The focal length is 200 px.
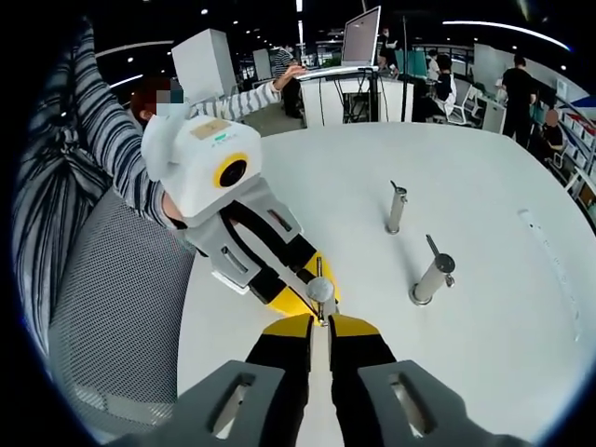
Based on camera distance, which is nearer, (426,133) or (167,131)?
(167,131)

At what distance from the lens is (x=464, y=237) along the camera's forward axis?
0.691ft

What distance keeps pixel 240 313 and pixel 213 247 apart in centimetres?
9.2

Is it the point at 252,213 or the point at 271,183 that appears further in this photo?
the point at 271,183

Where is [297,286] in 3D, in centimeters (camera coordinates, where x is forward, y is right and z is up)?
(20.1, -1.3, -6.0)

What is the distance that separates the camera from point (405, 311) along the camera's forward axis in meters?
0.167

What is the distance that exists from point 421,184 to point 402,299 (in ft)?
0.689

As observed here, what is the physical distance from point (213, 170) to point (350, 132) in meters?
0.458

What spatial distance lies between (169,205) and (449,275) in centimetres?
23.4

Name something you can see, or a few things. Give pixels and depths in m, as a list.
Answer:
- held pin (321, 290): 0.129 m

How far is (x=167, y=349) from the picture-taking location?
0.166 meters

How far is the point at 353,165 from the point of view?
352mm

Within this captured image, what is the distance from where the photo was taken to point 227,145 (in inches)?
3.88

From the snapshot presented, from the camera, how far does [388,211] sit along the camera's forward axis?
0.260 meters

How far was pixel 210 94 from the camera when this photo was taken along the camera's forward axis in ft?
9.548

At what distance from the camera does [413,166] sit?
333 mm

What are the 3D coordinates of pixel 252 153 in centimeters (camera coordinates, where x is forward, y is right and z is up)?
(11.7, -3.7, 4.9)

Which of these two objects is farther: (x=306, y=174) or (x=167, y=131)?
(x=306, y=174)
